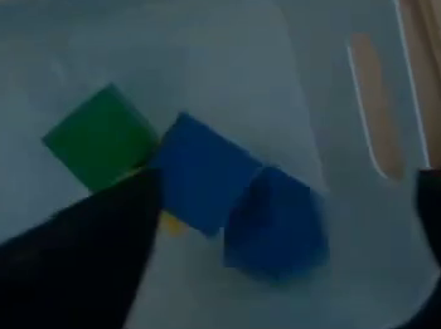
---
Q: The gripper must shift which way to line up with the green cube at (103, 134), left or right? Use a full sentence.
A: To reach the green cube at (103, 134), the hand has to go left.
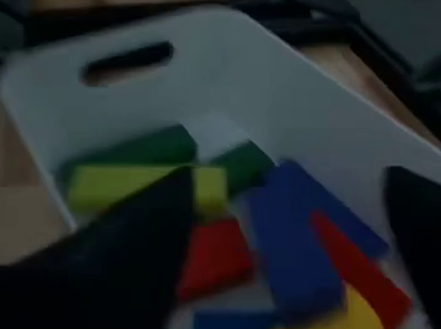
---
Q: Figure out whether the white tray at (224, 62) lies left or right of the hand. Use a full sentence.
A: The white tray at (224, 62) is positioned to the gripper's left.
